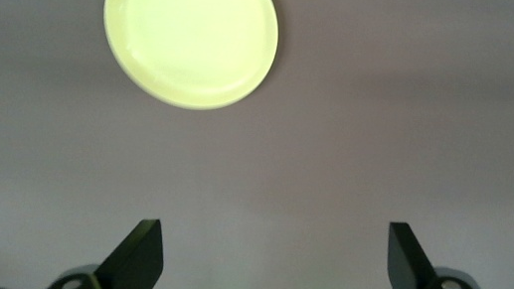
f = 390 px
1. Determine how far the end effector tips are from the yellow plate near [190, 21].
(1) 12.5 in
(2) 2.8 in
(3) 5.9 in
1
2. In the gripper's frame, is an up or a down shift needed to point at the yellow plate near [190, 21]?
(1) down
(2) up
2
